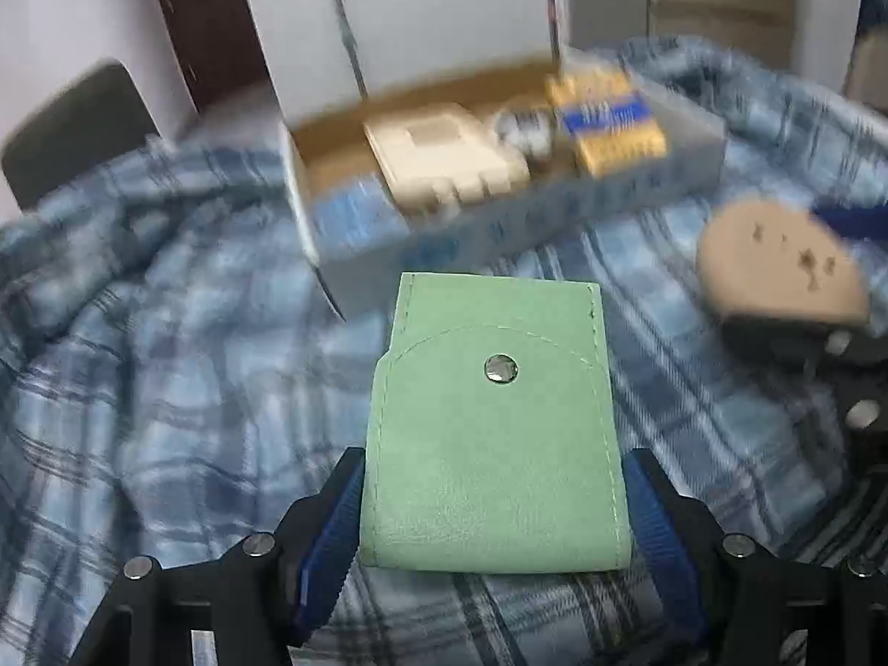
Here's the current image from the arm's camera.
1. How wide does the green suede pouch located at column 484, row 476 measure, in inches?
2.7 in
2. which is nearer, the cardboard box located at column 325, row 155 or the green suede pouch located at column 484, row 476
the green suede pouch
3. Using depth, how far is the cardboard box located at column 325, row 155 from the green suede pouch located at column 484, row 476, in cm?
28.7 cm
